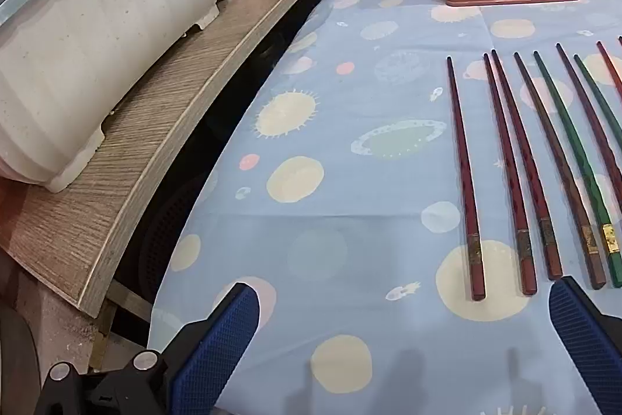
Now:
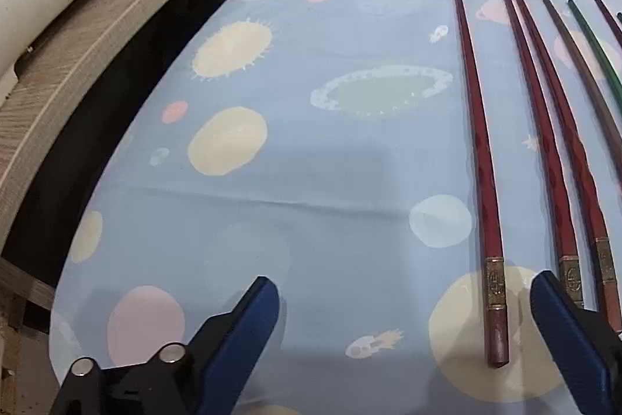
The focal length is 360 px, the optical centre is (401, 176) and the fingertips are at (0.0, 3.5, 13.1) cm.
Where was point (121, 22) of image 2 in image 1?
[201, 96]
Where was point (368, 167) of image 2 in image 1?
[393, 188]
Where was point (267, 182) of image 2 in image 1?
[327, 203]
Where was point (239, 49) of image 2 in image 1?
[291, 114]
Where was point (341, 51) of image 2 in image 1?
[368, 113]
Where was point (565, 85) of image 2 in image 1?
[525, 121]
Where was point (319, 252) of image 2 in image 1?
[365, 242]
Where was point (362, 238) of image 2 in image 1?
[392, 231]
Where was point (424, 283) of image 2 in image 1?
[430, 254]
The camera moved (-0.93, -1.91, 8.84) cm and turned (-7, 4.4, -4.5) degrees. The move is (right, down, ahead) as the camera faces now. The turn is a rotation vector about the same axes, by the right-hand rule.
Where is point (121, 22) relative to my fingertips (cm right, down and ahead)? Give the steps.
In image 1: (201, 96)
Lens distortion: too large to triangulate
Estimated depth ≈ 16.2 cm
Right of the camera ≈ -17.9 cm
Down from the camera ≈ -9.9 cm
From the fingertips = (right, down, depth) − fingertips = (-17.9, -9.9, 16.2) − (0.0, 3.5, 13.1) = (-17.9, -13.4, 3.1) cm
Between the fingers? no
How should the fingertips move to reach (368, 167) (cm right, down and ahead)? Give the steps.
In image 1: (393, 188)
Lens distortion: small
Corrected for the turn = (393, 188) rotated by (7, -4.4, 4.5) degrees = (366, 142)
Disparity in y = 142 − 167 = -25 px
Pixels from centre = 142 − 176 = -34 px
Depth = (focal length × move down − pixels from centre × move ahead) ÷ disparity = (360 × (-1.91) − (-34) × 8.84) ÷ (-25) = (-687.6 − (-300.56)) ÷ (-25) = -387.04 ÷ (-25) = 15.5 cm
Right of the camera = (x − centre x) × depth ÷ focal length = (368 − 401) × 15.5 ÷ 360 = -1.4 cm
Down from the camera = (y − centre y) × depth ÷ focal length = (167 − 176) × 15.5 ÷ 360 = -0.4 cm
From the fingertips = (right, down, depth) − fingertips = (-1.4, -0.4, 15.5) − (0.0, 3.5, 13.1) = (-1.4, -3.9, 2.4) cm
Between the fingers? no
